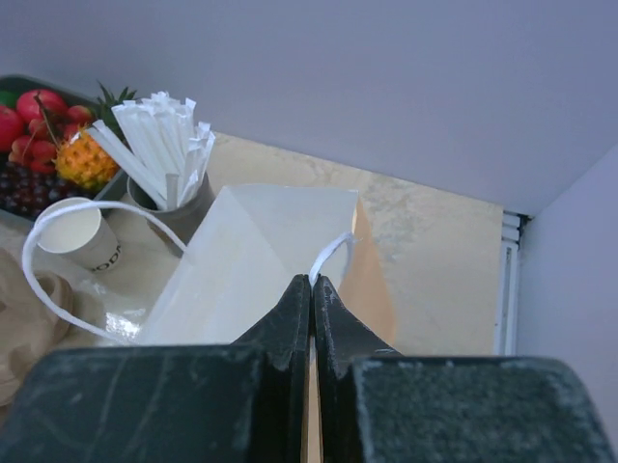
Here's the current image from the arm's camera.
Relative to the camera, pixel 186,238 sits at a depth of 55.7 centimetres.
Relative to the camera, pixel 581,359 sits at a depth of 45.6 centimetres.
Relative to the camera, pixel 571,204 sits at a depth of 58.9 centimetres.
